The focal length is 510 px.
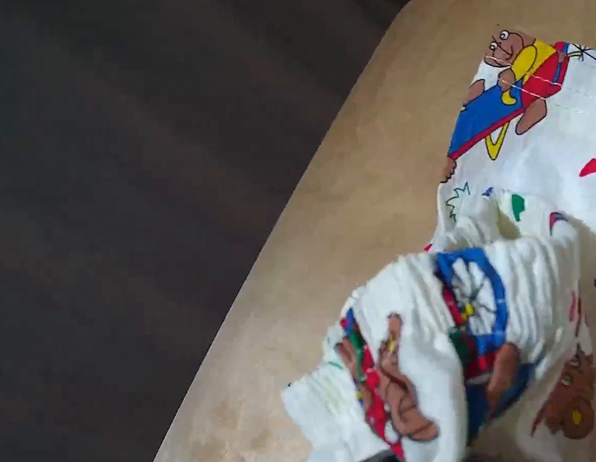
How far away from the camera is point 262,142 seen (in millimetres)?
889

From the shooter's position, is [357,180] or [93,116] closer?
[357,180]

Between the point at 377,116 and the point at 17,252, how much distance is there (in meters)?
0.62

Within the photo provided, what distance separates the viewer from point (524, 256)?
0.338 feet

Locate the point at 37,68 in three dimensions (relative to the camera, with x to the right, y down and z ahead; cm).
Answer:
(-35.9, -22.3, 73.8)

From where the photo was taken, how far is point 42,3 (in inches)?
28.81

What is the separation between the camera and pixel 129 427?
2.720 feet

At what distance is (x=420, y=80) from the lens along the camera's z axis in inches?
11.94

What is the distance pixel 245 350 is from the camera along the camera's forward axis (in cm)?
30.2

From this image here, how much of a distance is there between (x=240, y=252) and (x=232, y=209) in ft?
0.24

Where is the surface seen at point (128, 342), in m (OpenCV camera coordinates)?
(-0.267, 0.170, 0.821)

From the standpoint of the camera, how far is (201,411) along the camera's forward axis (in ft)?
1.01

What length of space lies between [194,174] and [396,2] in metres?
0.51

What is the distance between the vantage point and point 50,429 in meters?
0.78

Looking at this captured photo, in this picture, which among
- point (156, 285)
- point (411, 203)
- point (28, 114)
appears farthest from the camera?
point (156, 285)

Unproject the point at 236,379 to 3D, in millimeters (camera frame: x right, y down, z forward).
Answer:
(-38, 84, 295)

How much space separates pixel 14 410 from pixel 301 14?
0.77 meters

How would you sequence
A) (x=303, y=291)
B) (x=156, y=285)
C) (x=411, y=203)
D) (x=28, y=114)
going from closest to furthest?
(x=411, y=203) < (x=303, y=291) < (x=28, y=114) < (x=156, y=285)

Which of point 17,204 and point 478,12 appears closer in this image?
point 478,12

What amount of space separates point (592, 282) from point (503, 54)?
0.295 ft

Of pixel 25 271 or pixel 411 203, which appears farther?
pixel 25 271

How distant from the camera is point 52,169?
0.76m

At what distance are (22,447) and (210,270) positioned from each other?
39.1 cm
